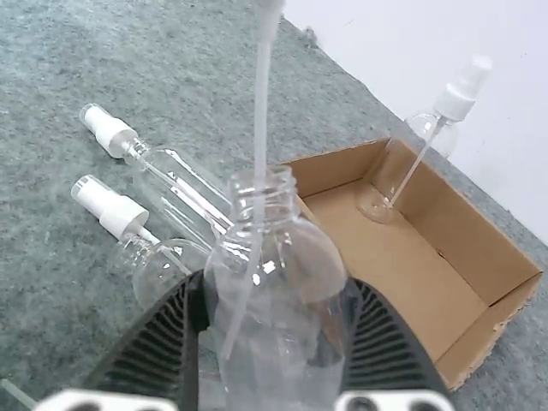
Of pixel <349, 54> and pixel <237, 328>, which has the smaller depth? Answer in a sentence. Between pixel <349, 54> and pixel <237, 328>, the one closer to the camera is pixel <237, 328>.
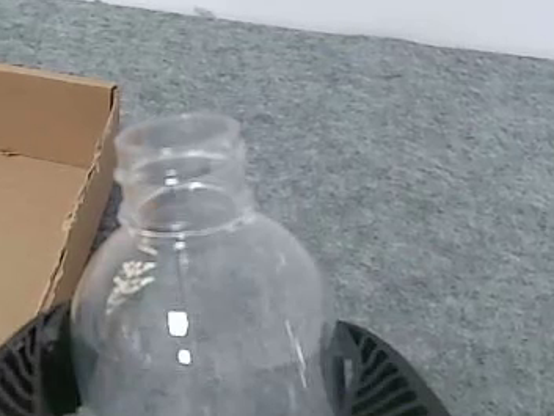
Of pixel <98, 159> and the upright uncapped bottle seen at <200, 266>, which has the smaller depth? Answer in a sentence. Between pixel <98, 159> and the upright uncapped bottle seen at <200, 266>, the one closer to the camera is the upright uncapped bottle seen at <200, 266>.
